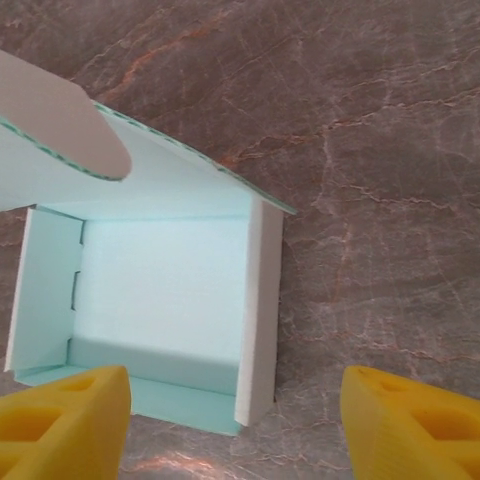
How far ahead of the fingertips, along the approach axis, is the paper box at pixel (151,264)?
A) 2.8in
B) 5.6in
B
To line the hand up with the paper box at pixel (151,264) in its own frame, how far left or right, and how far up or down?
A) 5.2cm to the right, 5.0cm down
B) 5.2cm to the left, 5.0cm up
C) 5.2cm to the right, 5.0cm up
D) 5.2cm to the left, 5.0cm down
D
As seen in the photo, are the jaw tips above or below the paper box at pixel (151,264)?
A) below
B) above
A
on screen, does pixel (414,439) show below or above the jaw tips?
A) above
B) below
B
